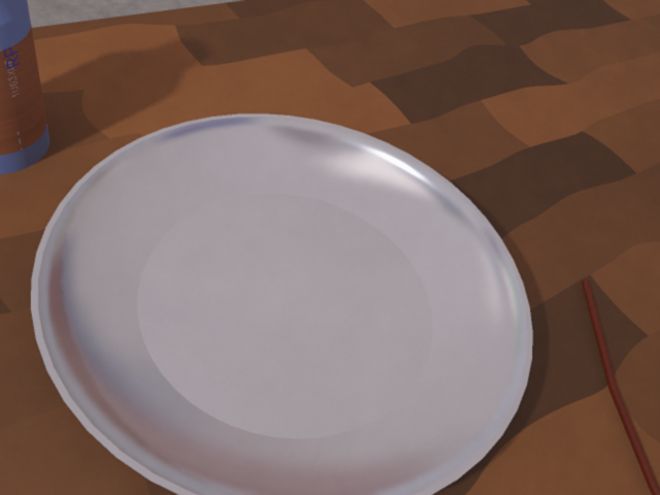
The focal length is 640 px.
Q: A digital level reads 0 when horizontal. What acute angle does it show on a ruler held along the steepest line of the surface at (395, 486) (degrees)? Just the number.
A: 36
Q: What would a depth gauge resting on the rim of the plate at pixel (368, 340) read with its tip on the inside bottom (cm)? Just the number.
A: 3
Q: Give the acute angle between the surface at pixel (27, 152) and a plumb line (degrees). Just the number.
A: 0
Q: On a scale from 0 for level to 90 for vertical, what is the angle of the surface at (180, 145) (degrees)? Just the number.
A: 39
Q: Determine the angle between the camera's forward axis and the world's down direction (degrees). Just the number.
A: 43
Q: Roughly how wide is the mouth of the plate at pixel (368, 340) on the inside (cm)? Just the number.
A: 25
